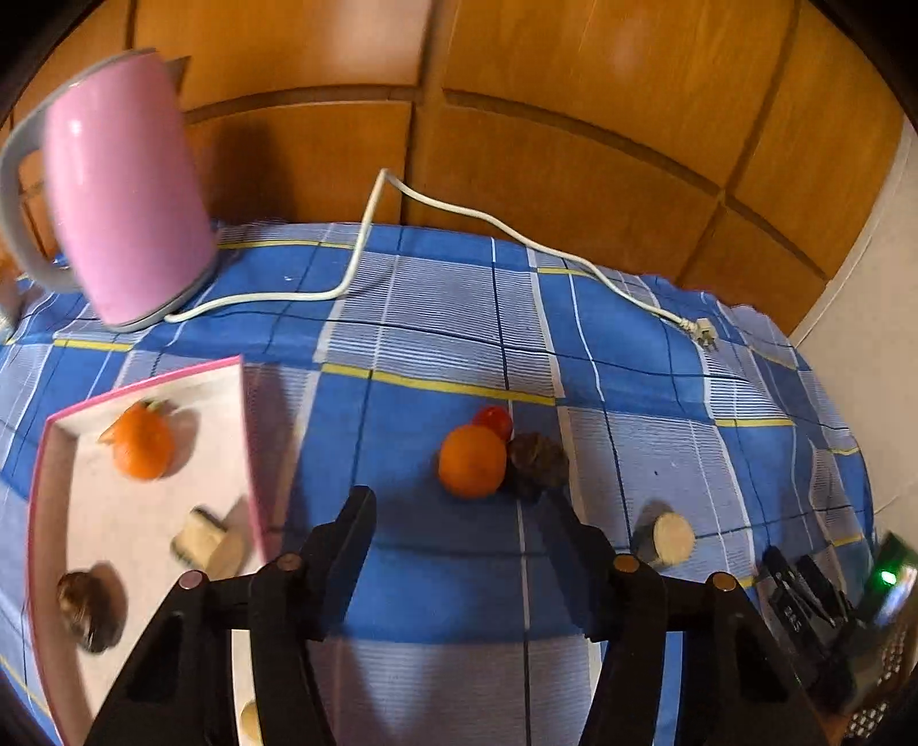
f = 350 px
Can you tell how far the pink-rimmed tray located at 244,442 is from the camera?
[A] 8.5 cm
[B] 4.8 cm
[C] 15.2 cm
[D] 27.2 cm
C

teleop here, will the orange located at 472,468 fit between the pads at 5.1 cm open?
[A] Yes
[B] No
A

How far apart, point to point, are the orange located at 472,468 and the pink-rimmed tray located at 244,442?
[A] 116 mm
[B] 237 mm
A

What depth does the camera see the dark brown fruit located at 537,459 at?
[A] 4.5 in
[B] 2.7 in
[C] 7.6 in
C

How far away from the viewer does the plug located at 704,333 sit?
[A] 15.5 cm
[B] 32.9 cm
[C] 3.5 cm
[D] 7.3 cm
B

